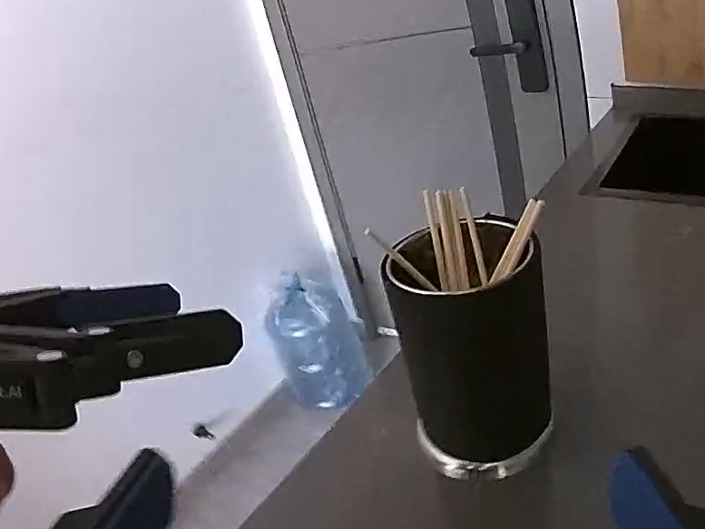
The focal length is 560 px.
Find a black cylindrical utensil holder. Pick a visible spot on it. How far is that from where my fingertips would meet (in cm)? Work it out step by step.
Where the fingertips would meet: at (392, 457), depth ≈ 12.9 cm
Black cylindrical utensil holder: at (476, 350), depth ≈ 34.9 cm
Ahead = object depth - fingertip depth = 34.9 - 12.9 = 22.0 cm
Right of the fingertips ≈ 5.5 cm
Down from the fingertips ≈ -0.7 cm
Straight-line distance = √(ahead² + right² + down²) = √(22.0² + 5.5² + (-0.7)²) = 22.7 cm
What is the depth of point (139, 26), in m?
1.26
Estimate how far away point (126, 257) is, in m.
1.38
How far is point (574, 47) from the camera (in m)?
1.13
